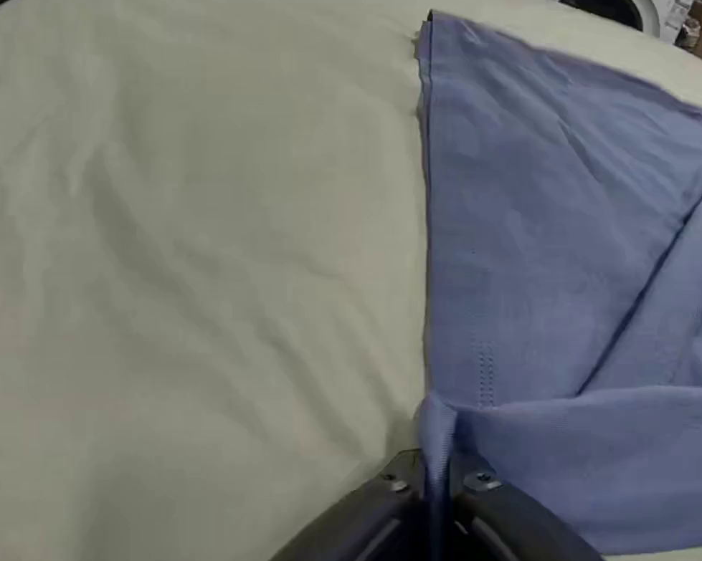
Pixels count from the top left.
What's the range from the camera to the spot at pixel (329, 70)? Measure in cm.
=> 23.5cm
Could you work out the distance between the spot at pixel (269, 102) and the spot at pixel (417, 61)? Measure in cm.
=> 12.2cm
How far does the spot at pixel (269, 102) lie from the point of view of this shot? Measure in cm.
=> 20.4cm
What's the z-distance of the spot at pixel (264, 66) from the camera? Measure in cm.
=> 23.3cm
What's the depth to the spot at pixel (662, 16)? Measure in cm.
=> 90.3cm
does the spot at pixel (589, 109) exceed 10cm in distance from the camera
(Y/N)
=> Y
